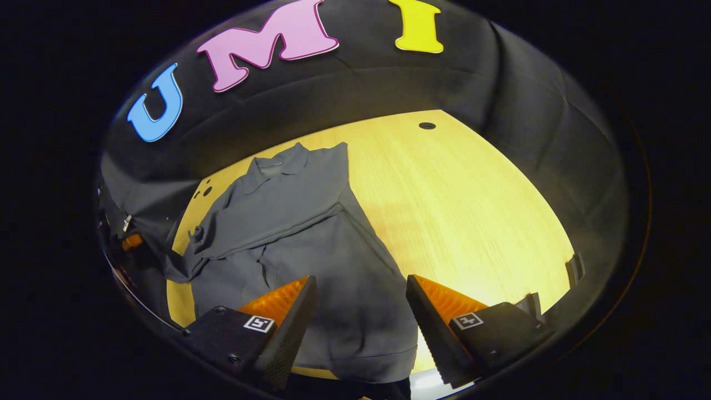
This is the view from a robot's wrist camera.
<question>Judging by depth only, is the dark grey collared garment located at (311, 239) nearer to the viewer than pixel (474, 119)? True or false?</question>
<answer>true</answer>
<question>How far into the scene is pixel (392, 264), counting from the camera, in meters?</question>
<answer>The depth is 0.237 m.</answer>
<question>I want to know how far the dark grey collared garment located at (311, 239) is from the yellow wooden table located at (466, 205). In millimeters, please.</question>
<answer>Somewhere around 291 mm.</answer>
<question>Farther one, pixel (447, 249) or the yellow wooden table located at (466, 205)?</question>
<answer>The yellow wooden table located at (466, 205) lies farther out.</answer>
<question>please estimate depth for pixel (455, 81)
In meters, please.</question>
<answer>0.415 m from the camera.</answer>
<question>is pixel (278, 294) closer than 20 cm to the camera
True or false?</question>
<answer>true</answer>
